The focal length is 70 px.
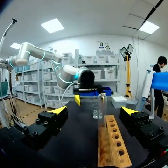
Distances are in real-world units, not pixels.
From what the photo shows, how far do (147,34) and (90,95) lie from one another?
118.02 inches

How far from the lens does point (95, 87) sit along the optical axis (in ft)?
1.149

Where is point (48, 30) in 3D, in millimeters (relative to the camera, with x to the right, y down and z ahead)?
(-1276, -1736, 1757)

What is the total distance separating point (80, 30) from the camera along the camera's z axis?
2.088 meters

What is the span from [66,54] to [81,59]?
1.803 feet

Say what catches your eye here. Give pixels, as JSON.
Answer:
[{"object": "tube", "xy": [102, 109]}]

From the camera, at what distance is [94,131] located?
0.969ft

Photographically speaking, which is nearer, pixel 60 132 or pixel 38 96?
pixel 60 132

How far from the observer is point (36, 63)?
2206 mm

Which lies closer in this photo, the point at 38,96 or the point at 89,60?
the point at 89,60

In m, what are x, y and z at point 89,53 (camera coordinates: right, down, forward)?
(0.175, -1.035, 2.348)

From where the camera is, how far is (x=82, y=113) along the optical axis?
1.628ft

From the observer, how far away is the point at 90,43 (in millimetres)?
2321

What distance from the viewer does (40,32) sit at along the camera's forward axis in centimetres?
185.9

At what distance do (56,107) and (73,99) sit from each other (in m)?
0.606

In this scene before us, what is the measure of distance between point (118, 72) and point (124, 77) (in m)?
0.319

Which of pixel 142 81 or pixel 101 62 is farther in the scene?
pixel 142 81

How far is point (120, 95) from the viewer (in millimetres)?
1818
